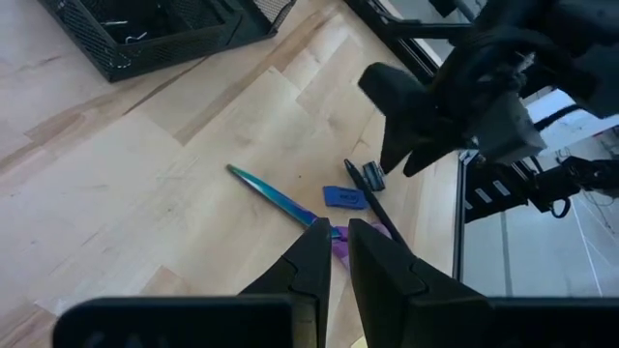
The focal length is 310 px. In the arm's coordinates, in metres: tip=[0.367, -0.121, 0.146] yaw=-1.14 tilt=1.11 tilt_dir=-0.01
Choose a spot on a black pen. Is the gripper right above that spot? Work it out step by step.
Black pen: at (355, 175)
Where the gripper would land: (189, 300)
Error right in the image ~ 0.144 m
Error up in the image ~ 0.147 m
Image right, in the arm's axes = (cos(yaw), sin(yaw)) = (cos(-1.14), sin(-1.14)) = (0.418, -0.909)
Image up, in the arm's axes = (-sin(yaw), cos(yaw)) = (0.909, 0.418)
Move = error right * image right + error up * image up = 0.144 * (0.418, -0.909) + 0.147 * (0.909, 0.418) = (0.194, -0.069) m
Goal = tip + move = (0.367, -0.121) + (0.194, -0.069) = (0.561, -0.190) m
Length of the move = sqrt(0.194**2 + (-0.069)**2) = 0.206 m
Lined up (within 0.02 m)? 0.206 >= 0.02, so no
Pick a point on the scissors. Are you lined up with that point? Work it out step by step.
Scissors: at (284, 203)
Where the gripper would land: (189, 300)
Error right in the image ~ 0.061 m
Error up in the image ~ 0.087 m
Image right, in the arm's axes = (cos(yaw), sin(yaw)) = (cos(-1.14), sin(-1.14)) = (0.418, -0.909)
Image up, in the arm's axes = (-sin(yaw), cos(yaw)) = (0.909, 0.418)
Move = error right * image right + error up * image up = 0.061 * (0.418, -0.909) + 0.087 * (0.909, 0.418) = (0.105, -0.019) m
Goal = tip + move = (0.367, -0.121) + (0.105, -0.019) = (0.472, -0.140) m
Length of the move = sqrt(0.105**2 + (-0.019)**2) = 0.107 m
Lined up (within 0.02 m)? 0.107 >= 0.02, so no
